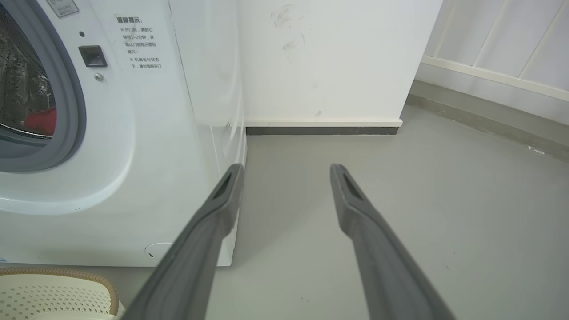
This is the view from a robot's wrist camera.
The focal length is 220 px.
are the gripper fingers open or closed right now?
open, with a gap between them
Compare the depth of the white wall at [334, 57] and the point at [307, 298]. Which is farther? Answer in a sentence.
Of the white wall at [334, 57] and the point at [307, 298], the more distant from the viewpoint is the white wall at [334, 57].
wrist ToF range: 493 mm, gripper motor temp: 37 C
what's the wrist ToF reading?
The wrist ToF reads 493 mm.
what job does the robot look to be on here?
It looks like a laundry job, probably loading or unloading the washing machine.
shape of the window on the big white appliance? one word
Round
